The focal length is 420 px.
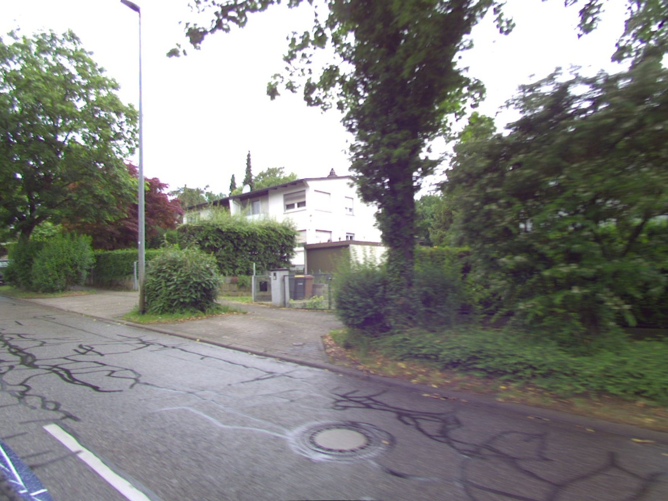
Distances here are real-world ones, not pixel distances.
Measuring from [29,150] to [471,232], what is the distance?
17.4 meters

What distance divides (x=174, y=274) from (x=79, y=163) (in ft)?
46.2

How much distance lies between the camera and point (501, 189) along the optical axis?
5.35 meters

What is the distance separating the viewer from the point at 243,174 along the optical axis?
5635cm

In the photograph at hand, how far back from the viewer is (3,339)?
27.0 feet

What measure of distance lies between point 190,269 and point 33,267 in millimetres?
11860

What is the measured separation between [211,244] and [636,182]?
49.9ft

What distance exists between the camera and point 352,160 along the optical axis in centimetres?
693

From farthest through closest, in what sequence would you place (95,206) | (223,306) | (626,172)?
1. (95,206)
2. (223,306)
3. (626,172)

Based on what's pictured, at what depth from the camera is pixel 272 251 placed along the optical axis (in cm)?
2037

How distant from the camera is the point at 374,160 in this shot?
6736mm

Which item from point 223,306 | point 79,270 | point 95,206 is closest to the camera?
point 223,306

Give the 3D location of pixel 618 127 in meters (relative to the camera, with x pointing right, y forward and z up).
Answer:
(3.13, 4.56, 1.31)

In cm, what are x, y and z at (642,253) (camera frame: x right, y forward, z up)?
(391, 526, -3)

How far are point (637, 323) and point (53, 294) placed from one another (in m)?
21.2

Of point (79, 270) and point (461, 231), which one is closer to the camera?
point (461, 231)

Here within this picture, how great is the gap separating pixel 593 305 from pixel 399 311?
9.43ft

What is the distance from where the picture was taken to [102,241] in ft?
78.5

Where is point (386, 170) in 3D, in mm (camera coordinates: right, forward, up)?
(873, 6855, 1275)

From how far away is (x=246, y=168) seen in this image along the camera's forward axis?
186ft

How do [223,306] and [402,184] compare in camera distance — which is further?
[223,306]

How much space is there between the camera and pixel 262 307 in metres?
13.9

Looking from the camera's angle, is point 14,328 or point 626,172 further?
point 14,328
